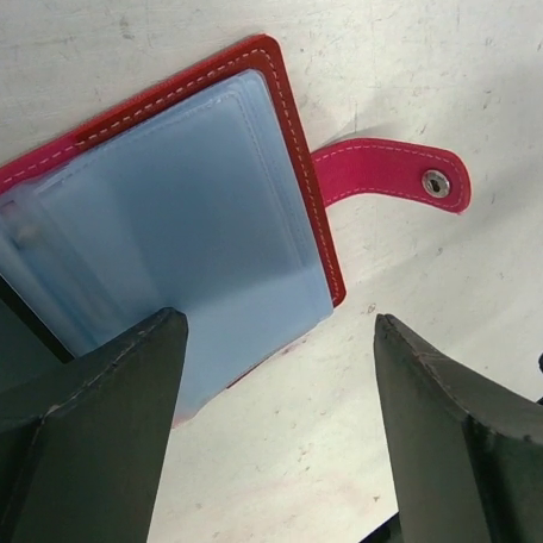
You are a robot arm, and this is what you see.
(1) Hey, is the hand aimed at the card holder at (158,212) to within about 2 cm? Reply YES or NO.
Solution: NO
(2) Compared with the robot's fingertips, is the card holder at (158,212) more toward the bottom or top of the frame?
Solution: top
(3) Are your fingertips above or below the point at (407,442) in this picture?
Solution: above
